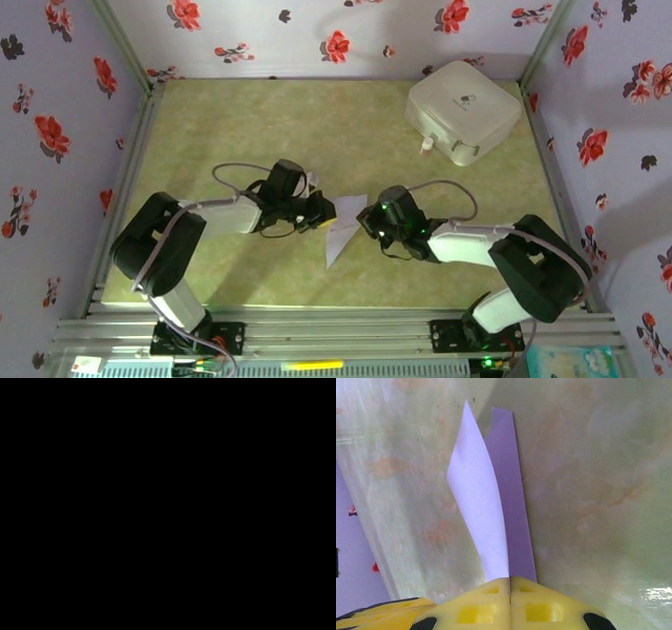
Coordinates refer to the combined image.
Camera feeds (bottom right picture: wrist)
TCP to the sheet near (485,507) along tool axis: 59 mm
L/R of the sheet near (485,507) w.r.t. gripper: left
